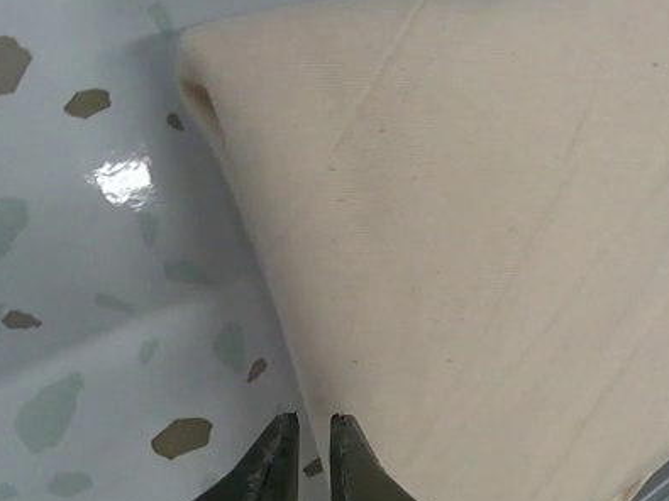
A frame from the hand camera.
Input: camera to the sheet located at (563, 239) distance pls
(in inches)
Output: Maybe 7.0 inches.
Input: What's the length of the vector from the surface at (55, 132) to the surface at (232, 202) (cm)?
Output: I'd say 4.8 centimeters.
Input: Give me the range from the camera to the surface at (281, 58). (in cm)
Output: Roughly 14.0 centimeters.
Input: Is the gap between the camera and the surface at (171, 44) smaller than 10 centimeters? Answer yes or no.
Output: No.
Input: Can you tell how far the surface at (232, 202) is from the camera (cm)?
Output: Somewhere near 18.4 centimeters.
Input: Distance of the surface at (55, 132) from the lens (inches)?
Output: Looks like 6.1 inches.
